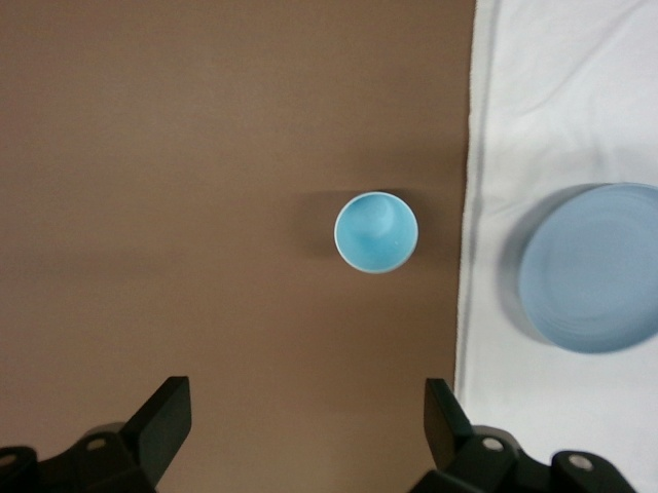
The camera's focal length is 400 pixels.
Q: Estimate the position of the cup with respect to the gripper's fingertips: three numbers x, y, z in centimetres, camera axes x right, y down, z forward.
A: 5.8, -8.3, 26.9
